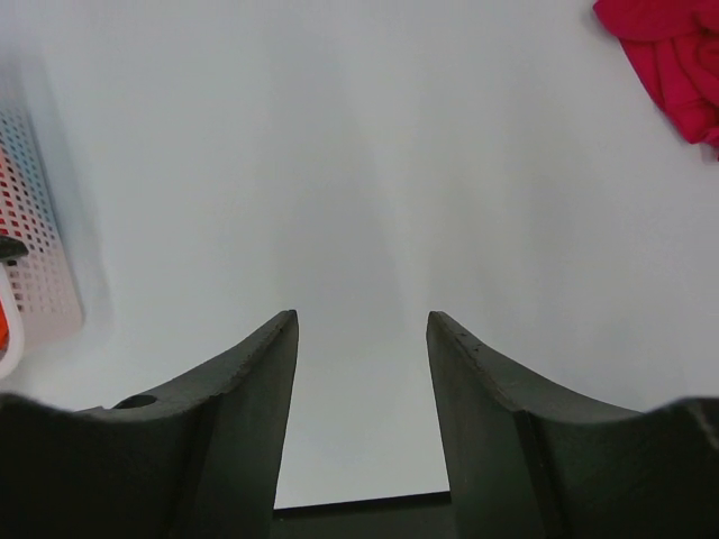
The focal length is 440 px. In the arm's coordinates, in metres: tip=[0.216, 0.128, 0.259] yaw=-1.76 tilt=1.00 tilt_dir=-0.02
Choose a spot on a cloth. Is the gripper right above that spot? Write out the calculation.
Cloth: at (667, 36)
Where the gripper would land: (440, 315)
Gap right in the picture: about 0.181 m
Gap up in the picture: about 0.212 m
Picture right, in the arm's axes = (cos(yaw), sin(yaw)) = (cos(-1.76), sin(-1.76)) = (-0.188, -0.982)
Picture up, in the arm's axes = (-sin(yaw), cos(yaw)) = (0.982, -0.188)
Move = gap right * picture right + gap up * picture up = 0.181 * (-0.188, -0.982) + 0.212 * (0.982, -0.188) = (0.174, -0.218) m
Goal = tip + move = (0.216, 0.128) + (0.174, -0.218) = (0.390, -0.090) m
Length of the move = sqrt(0.174^2 + (-0.218)^2) = 0.279 m
Lined up (within 0.02 m)? 0.279 >= 0.02, so no
